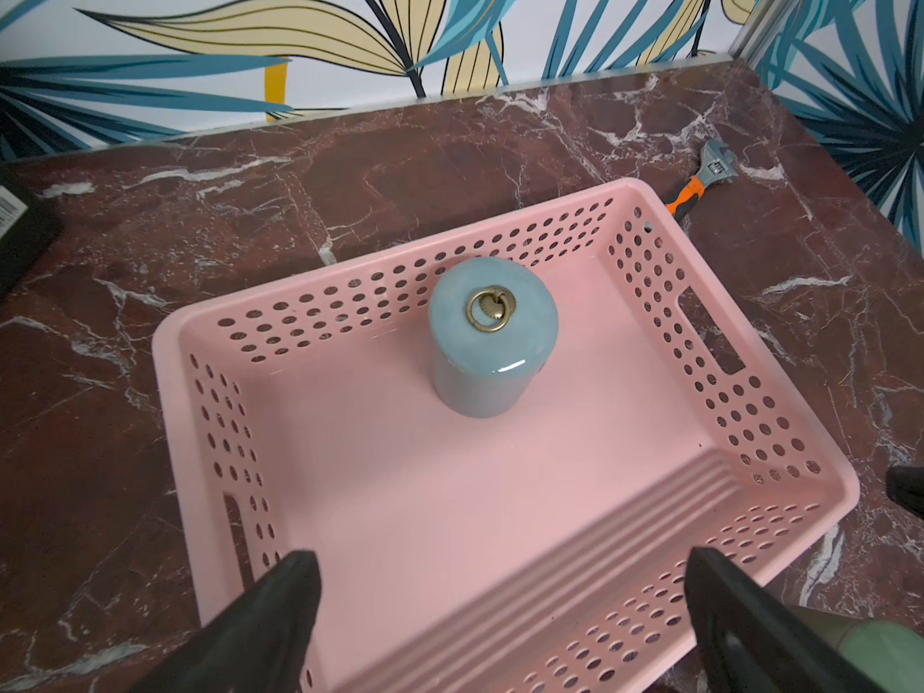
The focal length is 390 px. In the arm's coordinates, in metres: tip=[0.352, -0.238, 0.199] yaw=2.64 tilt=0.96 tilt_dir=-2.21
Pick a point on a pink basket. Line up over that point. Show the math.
Pink basket: pixel (504, 537)
Where the gripper would land: (447, 560)
Gap right in the picture ≈ 0.038 m
Gap up in the picture ≈ 0.013 m
Picture right, in the arm's axes = (cos(yaw), sin(yaw)) = (cos(2.64), sin(2.64)) = (-0.877, 0.481)
Picture up, in the arm's axes = (-sin(yaw), cos(yaw)) = (-0.481, -0.877)
Move = gap right * picture right + gap up * picture up = 0.038 * (-0.877, 0.481) + 0.013 * (-0.481, -0.877) = (-0.040, 0.007) m
New position = tip + move = (0.352, -0.238) + (-0.040, 0.007) = (0.312, -0.231) m
Distance to move = sqrt((-0.040)^2 + 0.007^2) = 0.041 m
Lined up before moving (within 0.02 m)? 0.041 >= 0.02, so no
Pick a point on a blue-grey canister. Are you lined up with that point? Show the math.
Blue-grey canister: pixel (492, 309)
Where the gripper would land: (447, 560)
Gap right in the picture ≈ 0.011 m
Gap up in the picture ≈ 0.120 m
Picture right, in the arm's axes = (cos(yaw), sin(yaw)) = (cos(2.64), sin(2.64)) = (-0.877, 0.481)
Picture up, in the arm's axes = (-sin(yaw), cos(yaw)) = (-0.481, -0.877)
Move = gap right * picture right + gap up * picture up = 0.011 * (-0.877, 0.481) + 0.120 * (-0.481, -0.877) = (-0.067, -0.100) m
New position = tip + move = (0.352, -0.238) + (-0.067, -0.100) = (0.285, -0.338) m
Distance to move = sqrt((-0.067)^2 + (-0.100)^2) = 0.120 m
Lined up (within 0.02 m)? 0.120 >= 0.02, so no
